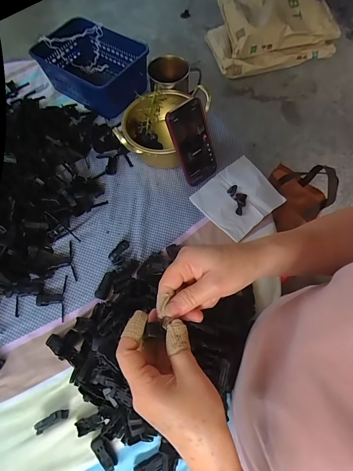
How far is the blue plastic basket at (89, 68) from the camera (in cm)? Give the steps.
Edge pixels: (43, 36), (142, 93)
True size parallel to the image plane ~ 28.2 cm
Apparent size = sqrt((142 - 43)**2 + (93 - 36)**2) = 114 px
Focal length ~ 290 px
Distance from the camera = focal length * true size / apparent size = 290 * 28.2 / 114 = 71.7 cm
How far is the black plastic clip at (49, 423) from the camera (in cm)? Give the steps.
Edge pixels: (34, 430), (68, 410)
True size parallel to the image plane ~ 5.9 cm
Apparent size = sqrt((68 - 34)**2 + (430 - 410)**2) = 39 px
Distance from the camera = focal length * true size / apparent size = 290 * 5.9 / 39 = 43.9 cm
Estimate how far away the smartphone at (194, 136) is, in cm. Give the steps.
Edge pixels: (181, 104), (205, 180)
True size parallel to the image plane ~ 15.6 cm
Apparent size = sqrt((205 - 181)**2 + (180 - 104)**2) = 80 px
Distance from the camera = focal length * true size / apparent size = 290 * 15.6 / 80 = 56.5 cm
